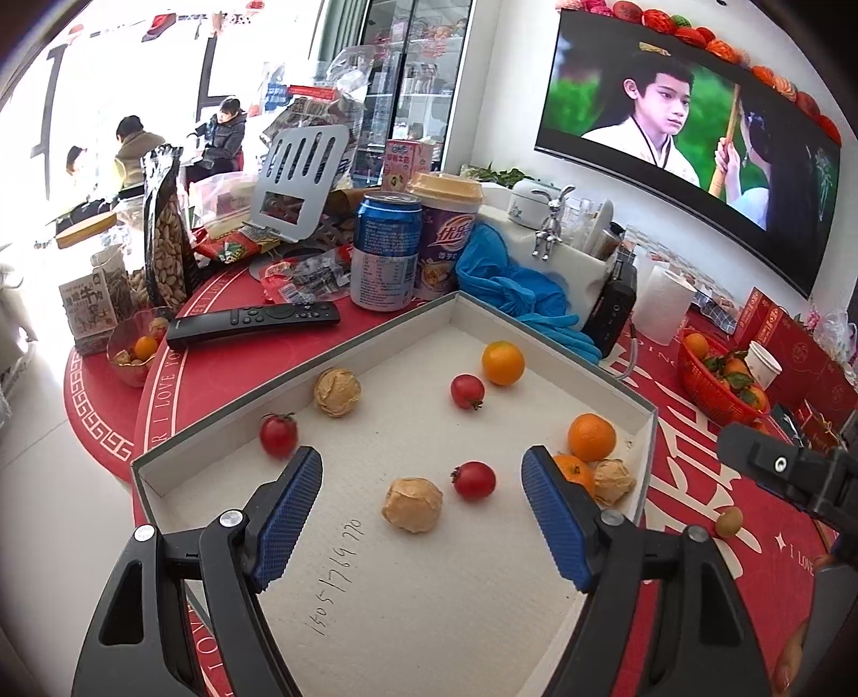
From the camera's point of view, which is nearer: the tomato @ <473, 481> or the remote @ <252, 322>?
Pretty sure it's the tomato.
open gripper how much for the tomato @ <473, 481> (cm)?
It's about 2.3 cm across.
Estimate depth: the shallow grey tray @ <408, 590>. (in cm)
12.8 cm from the camera.
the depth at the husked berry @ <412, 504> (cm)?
14.5 cm or so.
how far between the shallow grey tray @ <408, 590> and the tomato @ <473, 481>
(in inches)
Just about 2.6 in.
